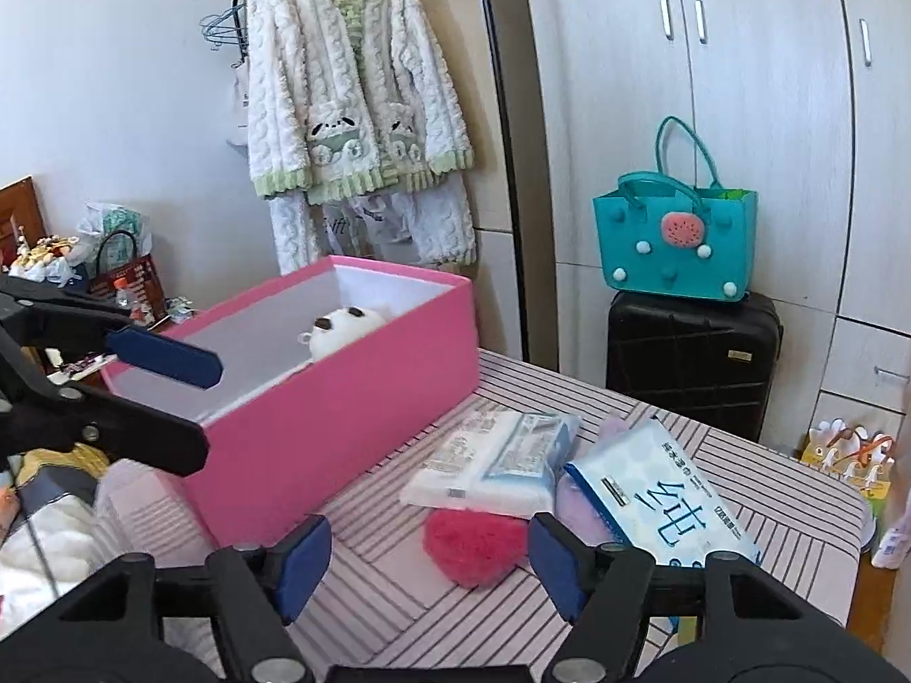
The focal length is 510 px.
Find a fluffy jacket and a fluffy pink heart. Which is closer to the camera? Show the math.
Fluffy jacket: at (353, 88), depth ≈ 99.6 cm
Fluffy pink heart: at (471, 545), depth ≈ 28.8 cm
Compare the depths: 28.8 < 99.6
Closer: fluffy pink heart
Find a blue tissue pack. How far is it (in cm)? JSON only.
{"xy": [659, 503], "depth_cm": 28.4}
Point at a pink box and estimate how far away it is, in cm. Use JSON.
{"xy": [332, 408], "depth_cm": 36.2}
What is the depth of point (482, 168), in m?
1.29
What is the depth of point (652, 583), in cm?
8.4
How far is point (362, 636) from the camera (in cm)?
27.9
